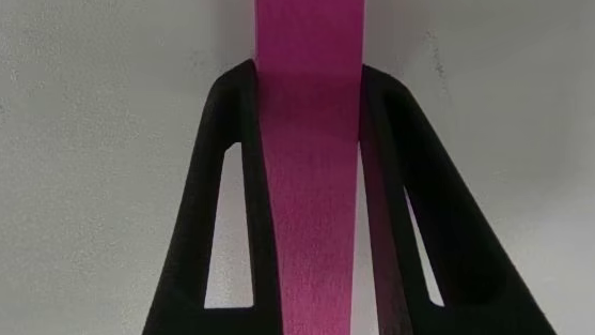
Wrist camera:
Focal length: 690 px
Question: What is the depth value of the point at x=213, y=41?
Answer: About 12.1 centimetres.

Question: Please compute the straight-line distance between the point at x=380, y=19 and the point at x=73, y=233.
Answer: approx 7.3 centimetres

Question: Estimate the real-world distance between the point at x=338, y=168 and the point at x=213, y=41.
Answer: Close to 3.2 centimetres.

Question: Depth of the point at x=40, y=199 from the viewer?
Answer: Maybe 13.3 centimetres.

